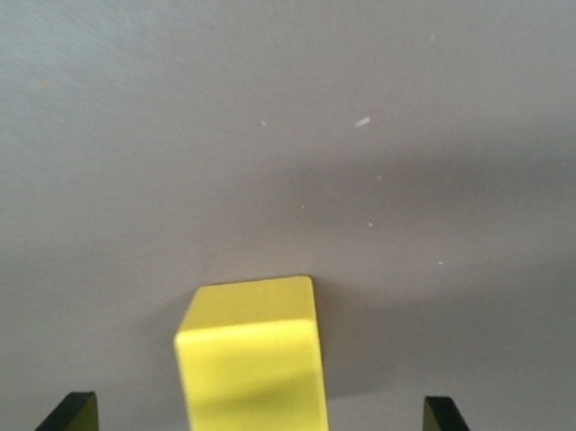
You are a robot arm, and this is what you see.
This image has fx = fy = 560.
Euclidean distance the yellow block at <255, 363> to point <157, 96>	112 mm.
